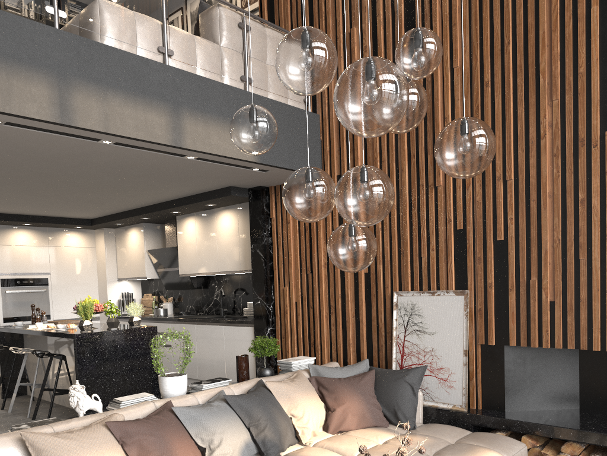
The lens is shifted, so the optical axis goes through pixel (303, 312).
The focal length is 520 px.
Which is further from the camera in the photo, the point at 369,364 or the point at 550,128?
the point at 369,364

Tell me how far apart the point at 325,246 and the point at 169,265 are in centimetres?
313

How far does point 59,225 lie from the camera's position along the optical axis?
302 inches

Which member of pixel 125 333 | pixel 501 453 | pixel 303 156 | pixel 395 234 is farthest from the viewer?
pixel 125 333

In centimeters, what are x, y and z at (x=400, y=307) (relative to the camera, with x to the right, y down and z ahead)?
(88, -5, 472)

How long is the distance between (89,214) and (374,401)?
17.3 feet

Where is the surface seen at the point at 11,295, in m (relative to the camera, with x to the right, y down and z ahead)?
(-4.21, -0.24, 7.49)

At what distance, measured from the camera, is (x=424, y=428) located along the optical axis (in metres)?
4.04

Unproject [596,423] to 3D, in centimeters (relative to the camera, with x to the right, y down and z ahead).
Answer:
(214, 81, 379)

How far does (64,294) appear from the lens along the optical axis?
805 centimetres

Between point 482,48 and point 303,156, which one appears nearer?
point 482,48

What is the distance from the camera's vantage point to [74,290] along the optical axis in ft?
26.8

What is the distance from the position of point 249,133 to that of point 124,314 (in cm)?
702

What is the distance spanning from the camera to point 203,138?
4182 mm

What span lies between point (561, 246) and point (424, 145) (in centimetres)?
145

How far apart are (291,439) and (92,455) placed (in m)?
1.42

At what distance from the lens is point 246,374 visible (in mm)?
4419

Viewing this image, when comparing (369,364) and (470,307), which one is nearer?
(470,307)

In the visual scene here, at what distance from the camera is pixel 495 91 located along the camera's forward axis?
13.3 feet

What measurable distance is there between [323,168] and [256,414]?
2.80 m

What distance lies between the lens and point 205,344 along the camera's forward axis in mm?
6612

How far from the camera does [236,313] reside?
7.08 meters

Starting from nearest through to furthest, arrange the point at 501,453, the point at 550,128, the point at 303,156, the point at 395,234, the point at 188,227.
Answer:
the point at 501,453
the point at 550,128
the point at 395,234
the point at 303,156
the point at 188,227
